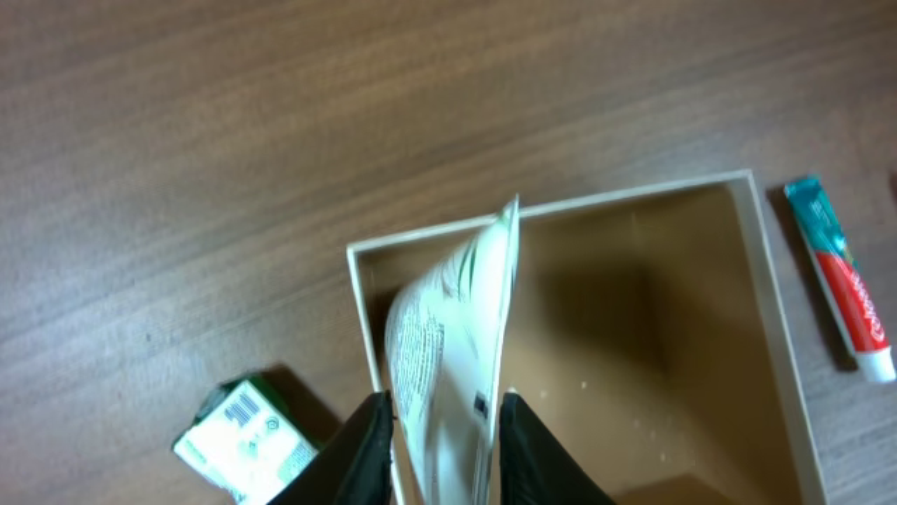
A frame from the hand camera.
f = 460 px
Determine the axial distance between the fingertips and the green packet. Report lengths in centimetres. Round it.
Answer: 10 centimeters.
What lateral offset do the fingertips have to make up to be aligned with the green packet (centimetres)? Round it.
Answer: Left by 11 centimeters.
